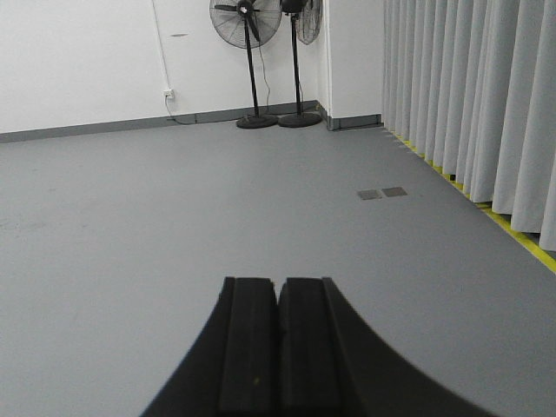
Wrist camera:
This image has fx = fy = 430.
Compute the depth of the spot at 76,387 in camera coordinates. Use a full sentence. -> The spot at 76,387 appears at a camera distance of 4.2 feet.
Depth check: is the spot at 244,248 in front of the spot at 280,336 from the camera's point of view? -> No
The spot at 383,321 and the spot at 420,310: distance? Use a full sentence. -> The spot at 383,321 and the spot at 420,310 sit about 0.5 feet from each other.
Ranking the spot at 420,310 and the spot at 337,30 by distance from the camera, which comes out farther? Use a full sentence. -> Measured from the camera, the farther of the spot at 420,310 and the spot at 337,30 is the spot at 337,30.
